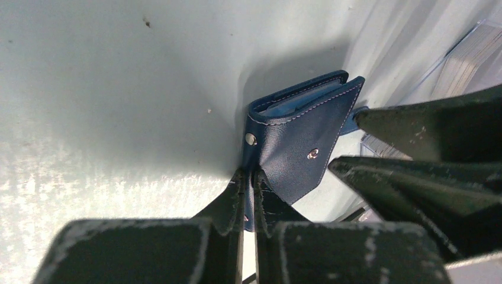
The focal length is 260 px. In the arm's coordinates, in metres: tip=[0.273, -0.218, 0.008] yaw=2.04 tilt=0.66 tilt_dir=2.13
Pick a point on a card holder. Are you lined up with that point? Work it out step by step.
Card holder: pixel (297, 118)
Spot straight below the gripper: (244, 169)
Error right in the picture ≈ 0.023 m
Error up in the picture ≈ 0.038 m
Picture right, in the arm's axes = (cos(yaw), sin(yaw)) = (cos(2.04), sin(2.04)) = (-0.452, 0.892)
Picture up, in the arm's axes = (-sin(yaw), cos(yaw)) = (-0.892, -0.452)
Move = error right · picture right + error up · picture up = 0.023 · (-0.452, 0.892) + 0.038 · (-0.892, -0.452) = (-0.044, 0.003) m
New position = tip + move = (0.273, -0.218) + (-0.044, 0.003) = (0.229, -0.215) m
Length of the move = √((-0.044)² + 0.003²) = 0.044 m
Lined up (within 0.02 m)? 0.044 ≥ 0.02, so no
